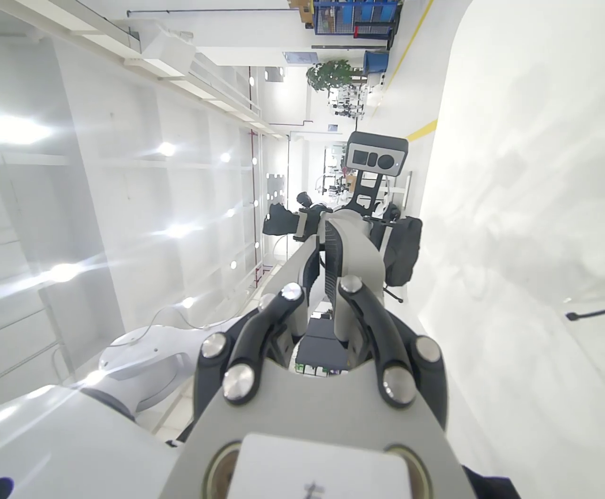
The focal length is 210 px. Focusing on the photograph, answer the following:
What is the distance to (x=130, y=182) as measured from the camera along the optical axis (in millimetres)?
3754

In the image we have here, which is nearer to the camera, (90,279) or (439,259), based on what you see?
(439,259)

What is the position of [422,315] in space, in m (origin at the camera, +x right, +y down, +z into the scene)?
(0.205, 0.166, 0.421)

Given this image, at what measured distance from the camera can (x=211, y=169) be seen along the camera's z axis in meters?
5.348

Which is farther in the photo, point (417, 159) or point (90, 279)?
point (90, 279)

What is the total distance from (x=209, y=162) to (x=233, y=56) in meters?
2.359

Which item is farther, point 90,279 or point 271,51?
point 271,51

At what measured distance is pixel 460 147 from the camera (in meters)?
0.356

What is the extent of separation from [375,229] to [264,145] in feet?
25.585

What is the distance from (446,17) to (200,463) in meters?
3.188

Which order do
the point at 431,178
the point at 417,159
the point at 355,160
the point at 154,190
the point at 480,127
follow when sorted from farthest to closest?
the point at 154,190 → the point at 417,159 → the point at 431,178 → the point at 480,127 → the point at 355,160

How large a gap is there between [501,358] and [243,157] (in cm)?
731.2

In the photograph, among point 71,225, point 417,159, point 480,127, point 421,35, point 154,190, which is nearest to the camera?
point 480,127

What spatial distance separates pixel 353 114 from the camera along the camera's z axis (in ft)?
20.312

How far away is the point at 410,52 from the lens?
123.09 inches

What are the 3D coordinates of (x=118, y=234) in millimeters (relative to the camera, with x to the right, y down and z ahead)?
(-3475, 16, 3614)

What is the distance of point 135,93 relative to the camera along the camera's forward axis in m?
3.941

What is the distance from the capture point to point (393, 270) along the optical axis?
0.560 feet

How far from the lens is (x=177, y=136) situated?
4.541 meters

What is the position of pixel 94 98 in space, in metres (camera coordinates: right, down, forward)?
(-3.667, -2.181, 3.396)

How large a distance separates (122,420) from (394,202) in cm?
333.3

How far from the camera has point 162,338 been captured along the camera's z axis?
0.407 m

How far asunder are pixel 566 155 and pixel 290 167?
733.6cm
